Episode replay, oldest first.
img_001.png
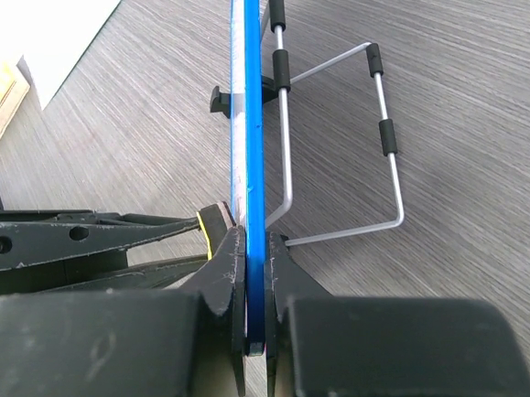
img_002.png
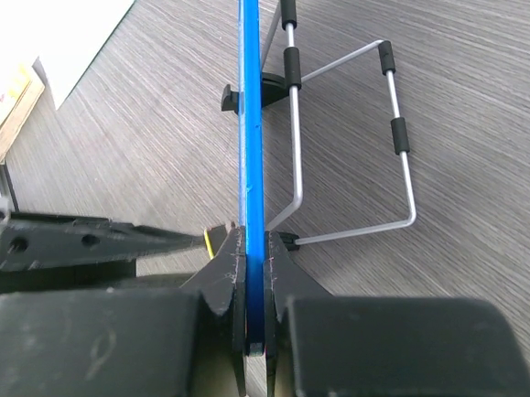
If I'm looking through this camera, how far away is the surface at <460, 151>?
The camera is 10.1 inches from the surface at <460, 151>.

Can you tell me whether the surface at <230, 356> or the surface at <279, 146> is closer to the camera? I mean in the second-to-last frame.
The surface at <230, 356>, I think.

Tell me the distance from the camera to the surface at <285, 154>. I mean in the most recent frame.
Roughly 13.4 inches from the viewpoint.

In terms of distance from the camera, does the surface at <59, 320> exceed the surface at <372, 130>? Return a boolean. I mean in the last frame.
False

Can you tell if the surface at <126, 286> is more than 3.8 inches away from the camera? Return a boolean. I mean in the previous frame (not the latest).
True

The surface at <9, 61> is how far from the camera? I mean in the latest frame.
I'd estimate 32.2 inches.

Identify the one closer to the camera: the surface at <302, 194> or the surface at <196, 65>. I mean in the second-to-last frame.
Closer: the surface at <302, 194>

